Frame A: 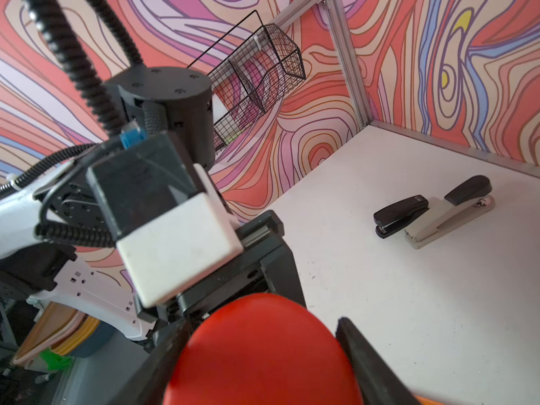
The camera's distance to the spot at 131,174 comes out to 75 millimeters.
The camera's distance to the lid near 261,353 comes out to 80 millimeters.
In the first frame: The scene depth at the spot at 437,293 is 371 millimeters.
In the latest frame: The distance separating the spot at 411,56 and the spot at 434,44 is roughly 64 millimeters.
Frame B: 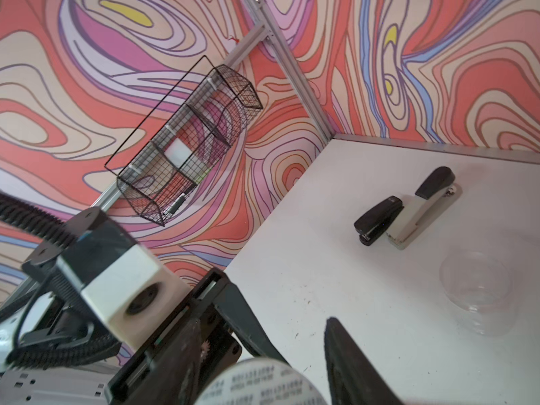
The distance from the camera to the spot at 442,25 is 373 millimeters.
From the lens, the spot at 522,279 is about 312 millimeters away.
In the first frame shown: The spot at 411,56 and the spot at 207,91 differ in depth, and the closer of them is the spot at 207,91.
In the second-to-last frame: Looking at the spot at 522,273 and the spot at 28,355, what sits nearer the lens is the spot at 522,273.
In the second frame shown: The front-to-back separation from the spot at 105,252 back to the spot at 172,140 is 470 millimeters.
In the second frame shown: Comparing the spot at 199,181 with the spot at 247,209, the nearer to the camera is the spot at 199,181.
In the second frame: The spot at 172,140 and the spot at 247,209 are 311 millimeters apart.
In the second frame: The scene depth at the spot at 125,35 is 505 millimeters.
